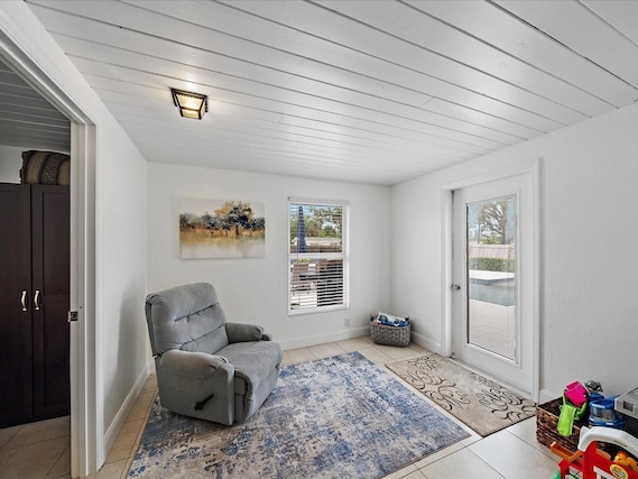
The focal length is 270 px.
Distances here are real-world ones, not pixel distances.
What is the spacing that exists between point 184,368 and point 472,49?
8.64ft

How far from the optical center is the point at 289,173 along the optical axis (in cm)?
348

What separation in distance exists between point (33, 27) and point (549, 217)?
10.8ft

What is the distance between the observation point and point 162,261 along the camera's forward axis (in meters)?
3.07

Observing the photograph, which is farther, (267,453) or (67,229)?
(67,229)

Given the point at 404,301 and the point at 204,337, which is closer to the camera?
the point at 204,337

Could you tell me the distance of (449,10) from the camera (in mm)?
1029

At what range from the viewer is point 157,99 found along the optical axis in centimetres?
171

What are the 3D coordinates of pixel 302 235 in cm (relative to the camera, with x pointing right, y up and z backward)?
(-22, 6, -375)

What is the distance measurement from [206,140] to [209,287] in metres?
1.42

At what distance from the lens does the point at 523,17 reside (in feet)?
3.47

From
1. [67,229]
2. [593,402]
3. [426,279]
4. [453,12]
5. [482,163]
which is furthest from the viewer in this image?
[426,279]

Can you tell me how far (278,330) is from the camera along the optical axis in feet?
11.7

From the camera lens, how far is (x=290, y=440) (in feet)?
6.31

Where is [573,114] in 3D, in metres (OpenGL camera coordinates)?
(1.79, 0.87, -1.87)

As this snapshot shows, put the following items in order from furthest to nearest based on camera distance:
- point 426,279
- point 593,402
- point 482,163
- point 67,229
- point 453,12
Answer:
1. point 426,279
2. point 482,163
3. point 67,229
4. point 593,402
5. point 453,12

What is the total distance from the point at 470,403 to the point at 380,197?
2787mm

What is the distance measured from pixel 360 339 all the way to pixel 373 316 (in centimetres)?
38

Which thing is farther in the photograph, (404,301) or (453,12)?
(404,301)

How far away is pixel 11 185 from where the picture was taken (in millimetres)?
2098

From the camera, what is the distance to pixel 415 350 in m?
3.48

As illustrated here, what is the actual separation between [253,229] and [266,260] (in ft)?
1.40

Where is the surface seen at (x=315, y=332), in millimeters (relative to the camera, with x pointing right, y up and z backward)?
(-40, -1280, -3764)
